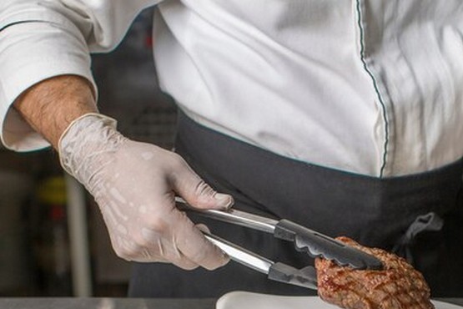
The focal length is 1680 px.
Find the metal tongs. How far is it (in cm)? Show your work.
Position in the image: (289, 235)
Opposite edges: (178, 208), (379, 268)
Size in the image = √((379 - 178)² + (268 - 208)²) = 210 px
Actual size ≈ 20.0 cm
Depth = focal length × actual size / size in the image = 1680 × 20.0 / 210 = 160.0 cm
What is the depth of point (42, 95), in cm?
172.4
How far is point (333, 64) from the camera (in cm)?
178.3
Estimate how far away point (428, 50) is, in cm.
180.6
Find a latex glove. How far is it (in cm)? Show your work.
Position in the image: (140, 194)
Opposite edges: (70, 125), (217, 267)
Size in the image = √((217 - 70)² + (267 - 125)²) = 204 px
Actual size ≈ 19.9 cm
Depth = focal length × actual size / size in the image = 1680 × 19.9 / 204 = 163.9 cm
